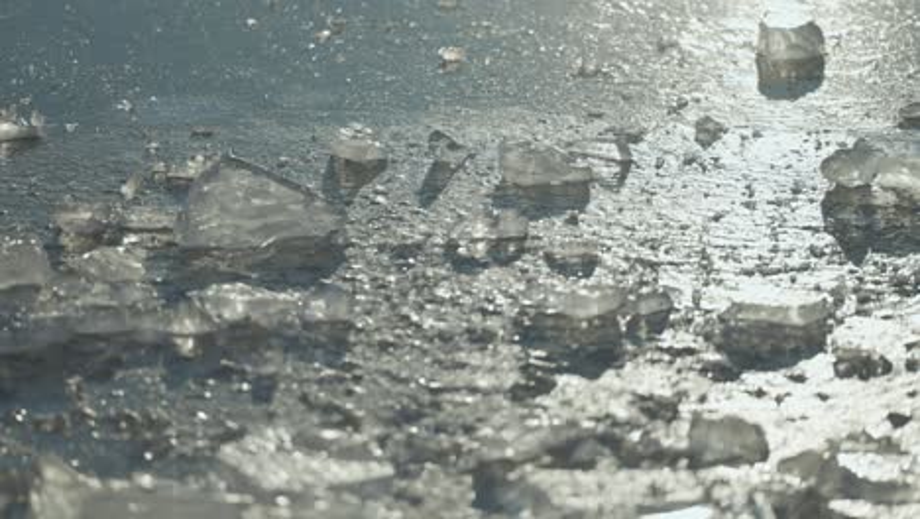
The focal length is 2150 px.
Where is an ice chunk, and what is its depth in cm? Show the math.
Position in the image: (258, 221)
Edge pixels: (183, 207), (343, 238)
Size in the image = sqrt((343 - 183)^2 + (238 - 207)^2) = 163 px
Physical size ≈ 16.0 cm
Depth = focal length * physical size / size in the image = 2150 * 16.0 / 163 = 211.0 cm
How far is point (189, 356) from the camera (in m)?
1.908
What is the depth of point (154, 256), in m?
2.081
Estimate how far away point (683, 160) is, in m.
2.286
